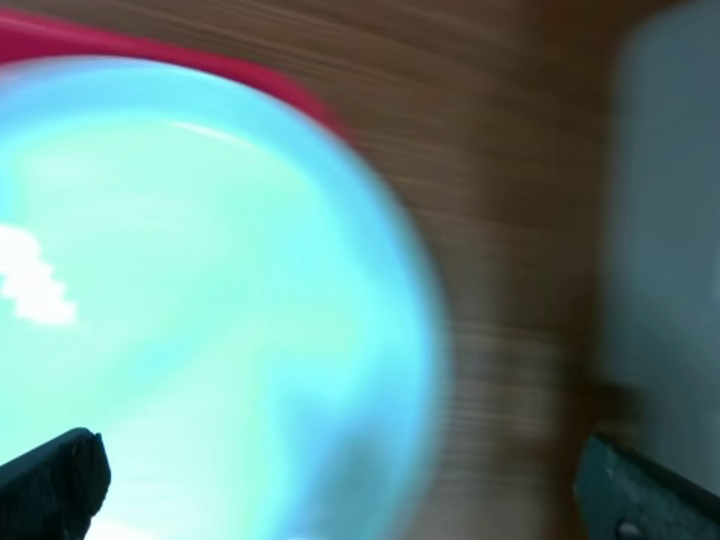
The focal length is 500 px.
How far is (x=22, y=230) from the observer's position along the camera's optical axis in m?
0.156

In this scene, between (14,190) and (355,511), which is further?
(355,511)

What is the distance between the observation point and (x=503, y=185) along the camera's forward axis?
22.4 centimetres

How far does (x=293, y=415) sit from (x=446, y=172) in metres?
0.118

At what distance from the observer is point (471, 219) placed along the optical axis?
8.64 inches

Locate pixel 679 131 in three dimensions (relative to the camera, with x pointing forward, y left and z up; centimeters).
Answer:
(21.0, -13.1, 5.7)

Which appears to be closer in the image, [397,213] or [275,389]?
[275,389]

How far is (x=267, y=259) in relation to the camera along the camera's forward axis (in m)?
0.179

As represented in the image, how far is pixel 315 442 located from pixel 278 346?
3.9 centimetres

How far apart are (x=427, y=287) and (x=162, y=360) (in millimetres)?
109

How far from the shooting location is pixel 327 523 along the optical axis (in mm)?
186

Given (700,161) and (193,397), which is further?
(700,161)

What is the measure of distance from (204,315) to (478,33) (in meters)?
0.166

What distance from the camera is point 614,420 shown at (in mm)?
233

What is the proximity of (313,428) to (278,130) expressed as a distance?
10.7 centimetres

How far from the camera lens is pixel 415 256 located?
0.210 meters

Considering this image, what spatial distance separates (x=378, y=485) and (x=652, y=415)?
0.393 ft

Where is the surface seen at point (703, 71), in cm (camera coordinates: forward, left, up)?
(20.3, -13.6, 7.9)

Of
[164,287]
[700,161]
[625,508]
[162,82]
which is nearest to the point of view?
[625,508]

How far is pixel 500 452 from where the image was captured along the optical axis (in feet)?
0.738

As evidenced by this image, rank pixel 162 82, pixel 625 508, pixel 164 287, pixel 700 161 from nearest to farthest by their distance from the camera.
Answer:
pixel 625 508, pixel 162 82, pixel 164 287, pixel 700 161

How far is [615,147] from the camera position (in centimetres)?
24.1

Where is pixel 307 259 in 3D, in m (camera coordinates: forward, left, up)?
(0.180, 0.019, 0.004)
